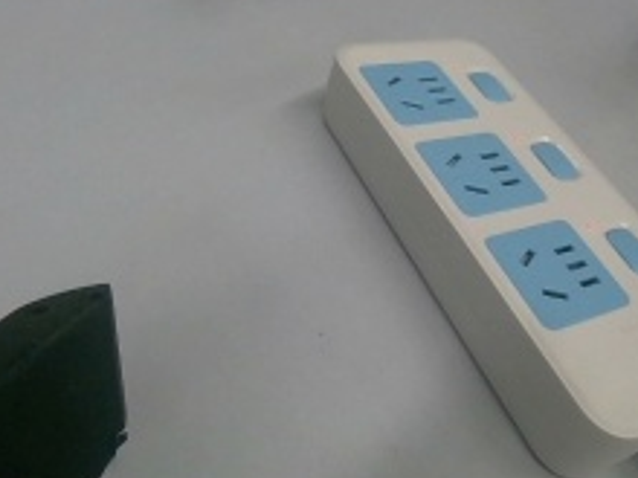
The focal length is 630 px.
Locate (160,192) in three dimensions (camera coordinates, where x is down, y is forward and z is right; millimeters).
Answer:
(-15, 212, -51)

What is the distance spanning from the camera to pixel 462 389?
0.181 meters

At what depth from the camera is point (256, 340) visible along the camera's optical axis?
181 mm

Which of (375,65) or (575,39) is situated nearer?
(375,65)

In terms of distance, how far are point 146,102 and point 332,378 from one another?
129 mm

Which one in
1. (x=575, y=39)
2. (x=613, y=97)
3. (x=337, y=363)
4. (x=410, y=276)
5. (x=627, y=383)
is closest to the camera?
(x=627, y=383)

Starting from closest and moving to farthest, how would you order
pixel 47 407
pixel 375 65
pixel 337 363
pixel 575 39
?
pixel 47 407
pixel 337 363
pixel 375 65
pixel 575 39

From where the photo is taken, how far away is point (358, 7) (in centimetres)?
31.7

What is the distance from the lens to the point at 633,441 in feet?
0.478

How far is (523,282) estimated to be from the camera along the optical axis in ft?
0.564

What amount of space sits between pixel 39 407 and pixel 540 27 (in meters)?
0.339

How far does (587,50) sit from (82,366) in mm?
333

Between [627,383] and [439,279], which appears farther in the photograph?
[439,279]

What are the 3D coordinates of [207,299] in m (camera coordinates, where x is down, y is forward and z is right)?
(0.018, 0.187, -0.032)

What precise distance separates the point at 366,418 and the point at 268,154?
10.6 centimetres

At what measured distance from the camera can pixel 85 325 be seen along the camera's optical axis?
8.1 cm

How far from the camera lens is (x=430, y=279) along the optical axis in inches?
7.83

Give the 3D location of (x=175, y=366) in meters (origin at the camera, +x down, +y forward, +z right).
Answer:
(0.034, 0.172, -0.038)

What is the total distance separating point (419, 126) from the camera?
0.211 m

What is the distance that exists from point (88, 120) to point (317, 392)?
12.9cm

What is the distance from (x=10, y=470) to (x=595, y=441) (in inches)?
5.19

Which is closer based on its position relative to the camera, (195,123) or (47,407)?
(47,407)

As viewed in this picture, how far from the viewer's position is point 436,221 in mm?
190
